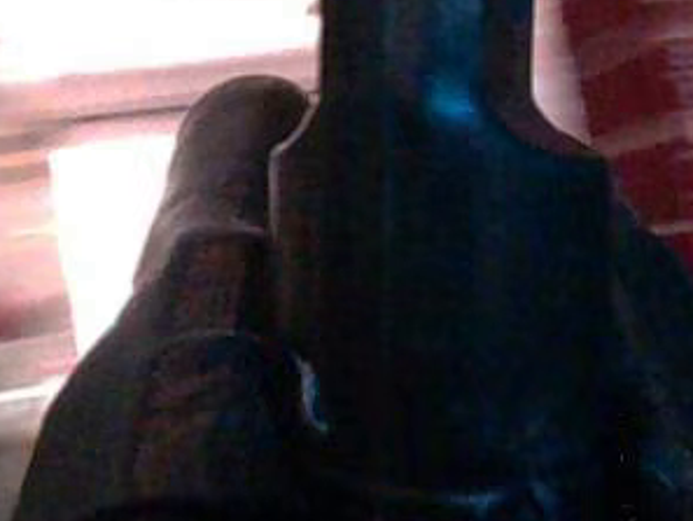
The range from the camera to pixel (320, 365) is 6.3 cm.
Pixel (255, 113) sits 9.3 cm from the camera.
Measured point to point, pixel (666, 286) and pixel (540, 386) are 1.3 cm apart.
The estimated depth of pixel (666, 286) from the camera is 6.8 cm.
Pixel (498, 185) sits 5.9 cm from the camera.
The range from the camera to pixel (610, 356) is 6.4 cm.
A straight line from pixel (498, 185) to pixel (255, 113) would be 4.0 cm long.
